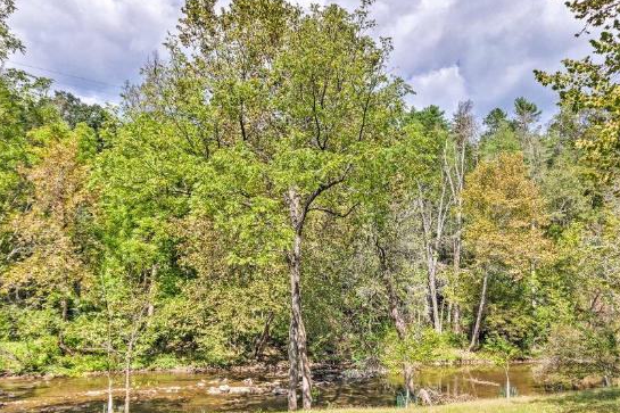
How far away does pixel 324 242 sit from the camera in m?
22.0

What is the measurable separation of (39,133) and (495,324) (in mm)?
30441

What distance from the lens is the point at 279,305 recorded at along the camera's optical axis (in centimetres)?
2194

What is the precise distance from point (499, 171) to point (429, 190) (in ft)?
18.0

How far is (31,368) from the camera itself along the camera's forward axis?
25402mm

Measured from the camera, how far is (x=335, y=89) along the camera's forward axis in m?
16.9

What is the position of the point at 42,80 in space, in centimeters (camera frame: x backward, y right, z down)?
(-1773, -941, -436)

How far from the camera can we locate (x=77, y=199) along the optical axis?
24.9 metres

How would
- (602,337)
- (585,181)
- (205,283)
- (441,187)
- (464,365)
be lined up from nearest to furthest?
(585,181), (602,337), (205,283), (464,365), (441,187)

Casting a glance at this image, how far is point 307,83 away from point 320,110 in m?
1.08

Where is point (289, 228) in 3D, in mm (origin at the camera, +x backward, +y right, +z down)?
(-16302, -646, 837)

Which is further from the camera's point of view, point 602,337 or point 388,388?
point 388,388

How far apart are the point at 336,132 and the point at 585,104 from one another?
958 cm

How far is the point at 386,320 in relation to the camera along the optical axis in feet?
78.4

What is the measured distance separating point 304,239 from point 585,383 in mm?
16345

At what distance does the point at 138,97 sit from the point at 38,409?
22731 millimetres

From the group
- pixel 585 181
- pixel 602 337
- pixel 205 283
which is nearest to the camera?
pixel 585 181

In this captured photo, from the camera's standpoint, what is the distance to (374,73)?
17.1 m

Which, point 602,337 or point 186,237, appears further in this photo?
point 186,237

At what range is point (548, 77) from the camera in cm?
905

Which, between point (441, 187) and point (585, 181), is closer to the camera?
point (585, 181)

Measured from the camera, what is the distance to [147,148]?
23.3 meters

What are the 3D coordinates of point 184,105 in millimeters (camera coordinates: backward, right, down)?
(-18387, -4640, -3716)
